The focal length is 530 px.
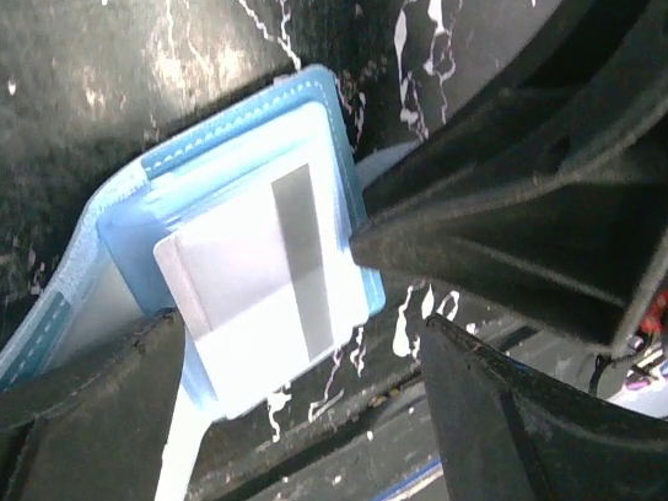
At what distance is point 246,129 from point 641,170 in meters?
0.093

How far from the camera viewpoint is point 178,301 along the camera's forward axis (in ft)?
0.485

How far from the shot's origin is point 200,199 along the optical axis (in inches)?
5.55

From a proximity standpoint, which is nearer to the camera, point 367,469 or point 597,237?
point 597,237

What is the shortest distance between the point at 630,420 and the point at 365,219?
108 mm

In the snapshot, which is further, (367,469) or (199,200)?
(367,469)

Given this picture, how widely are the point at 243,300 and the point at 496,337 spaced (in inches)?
7.27

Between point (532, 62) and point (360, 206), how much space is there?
0.066 m

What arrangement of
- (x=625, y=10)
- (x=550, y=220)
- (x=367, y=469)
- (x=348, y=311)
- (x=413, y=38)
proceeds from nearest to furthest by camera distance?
(x=625, y=10)
(x=550, y=220)
(x=413, y=38)
(x=348, y=311)
(x=367, y=469)

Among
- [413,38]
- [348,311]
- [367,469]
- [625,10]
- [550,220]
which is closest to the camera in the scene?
[625,10]

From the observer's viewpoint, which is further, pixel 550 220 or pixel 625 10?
pixel 550 220

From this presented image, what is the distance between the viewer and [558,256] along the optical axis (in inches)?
5.27

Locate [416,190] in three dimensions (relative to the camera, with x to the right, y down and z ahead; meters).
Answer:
(0.024, -0.017, 0.154)

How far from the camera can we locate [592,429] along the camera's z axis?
7.0 cm

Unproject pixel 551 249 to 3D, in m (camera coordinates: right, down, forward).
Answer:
(0.054, 0.000, 0.135)

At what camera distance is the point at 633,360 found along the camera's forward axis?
1.364ft

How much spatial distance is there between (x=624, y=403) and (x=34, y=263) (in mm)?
487

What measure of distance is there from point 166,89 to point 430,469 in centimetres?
27.6

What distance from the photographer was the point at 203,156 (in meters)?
0.139

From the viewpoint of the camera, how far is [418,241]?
156mm

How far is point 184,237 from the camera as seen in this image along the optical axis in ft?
0.458

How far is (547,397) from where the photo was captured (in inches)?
3.43

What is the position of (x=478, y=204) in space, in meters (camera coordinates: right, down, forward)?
(0.035, -0.011, 0.130)
